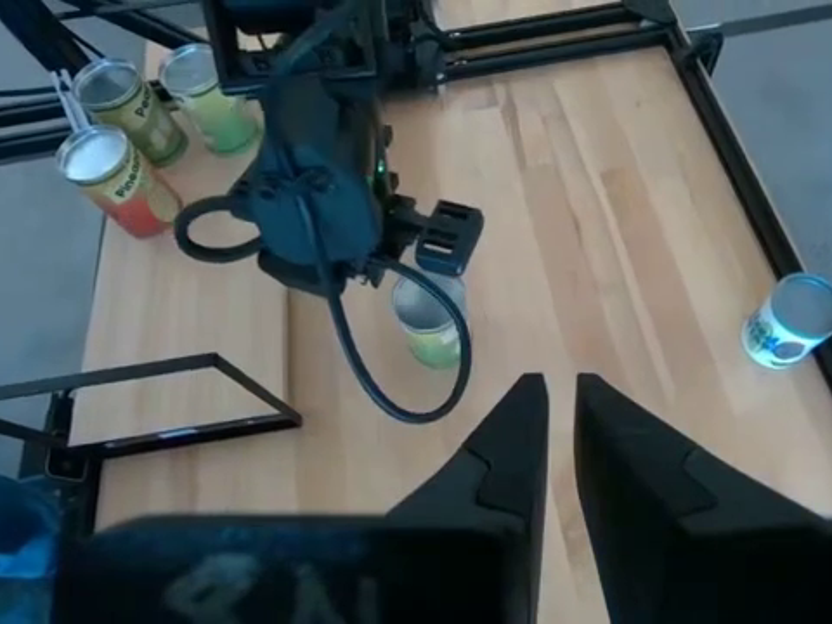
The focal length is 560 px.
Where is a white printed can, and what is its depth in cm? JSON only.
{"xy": [794, 321], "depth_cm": 49.9}
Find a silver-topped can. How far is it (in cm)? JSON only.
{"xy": [221, 115], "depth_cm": 59.5}
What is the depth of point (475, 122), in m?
0.716
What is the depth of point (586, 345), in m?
0.578
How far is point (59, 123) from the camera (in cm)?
73.4
